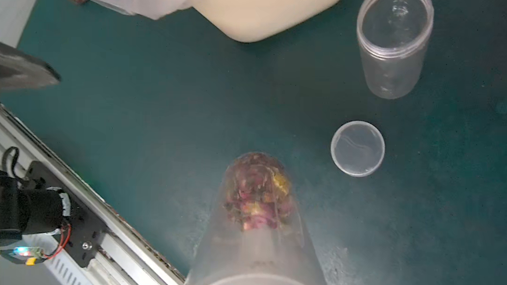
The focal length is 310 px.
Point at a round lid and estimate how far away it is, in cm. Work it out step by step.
Position in the image: (357, 142)
Endpoints: (357, 121), (357, 176)
Apparent span = 176 - 121 = 55 px
True span ≈ 5.7 cm
Depth = focal length × true span / apparent span = 310 × 5.7 / 55 = 32.1 cm
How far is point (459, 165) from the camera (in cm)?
30.8
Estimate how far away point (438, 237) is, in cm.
30.8
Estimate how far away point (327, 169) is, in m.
0.356
